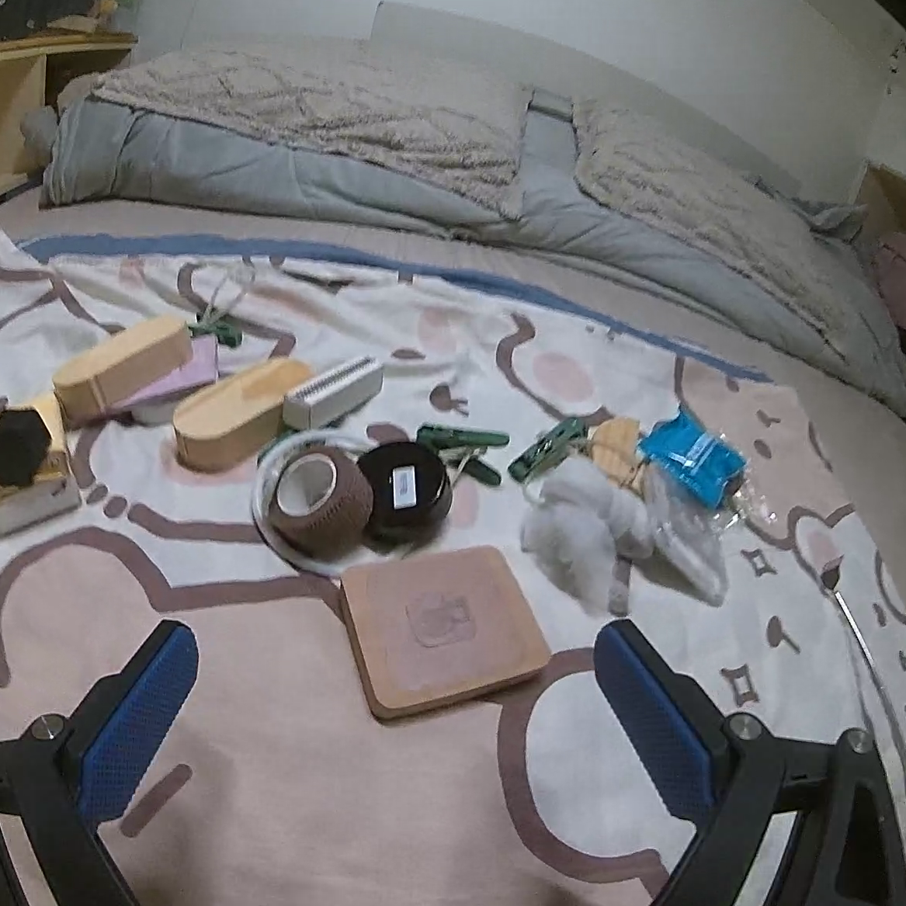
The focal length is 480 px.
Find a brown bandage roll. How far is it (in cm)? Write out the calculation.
Position in the image: (324, 498)
Opposite edges: (304, 552), (341, 450)
Size in the image = sqrt((341 - 304)^2 + (552 - 450)^2) = 109 px
Actual size: about 4.5 cm
Distance = focal length * actual size / size in the image = 480 * 4.5 / 109 = 19.8 cm
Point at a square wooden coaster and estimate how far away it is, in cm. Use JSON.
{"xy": [441, 628], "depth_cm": 17.7}
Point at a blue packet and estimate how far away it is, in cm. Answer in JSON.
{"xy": [695, 456], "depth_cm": 26.0}
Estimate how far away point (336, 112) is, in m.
0.517
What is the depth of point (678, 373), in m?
0.373
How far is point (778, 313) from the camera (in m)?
0.598
